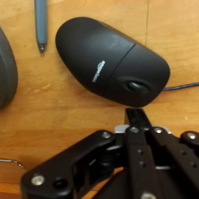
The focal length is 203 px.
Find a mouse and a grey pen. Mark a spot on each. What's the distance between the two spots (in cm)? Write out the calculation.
Mouse: at (108, 61), depth ~ 16.2 cm
Grey pen: at (41, 22), depth ~ 18.1 cm
Offset across the image ~ 7.1 cm
Depth offset = 18.1 - 16.2 = 1.9 cm
Distance = sqrt(offset across the image**2 + depth offset**2) = sqrt(7.1**2 + 1.9**2) = 7.3 cm
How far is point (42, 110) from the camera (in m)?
0.26
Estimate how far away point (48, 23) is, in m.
0.19
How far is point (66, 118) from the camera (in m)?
0.26
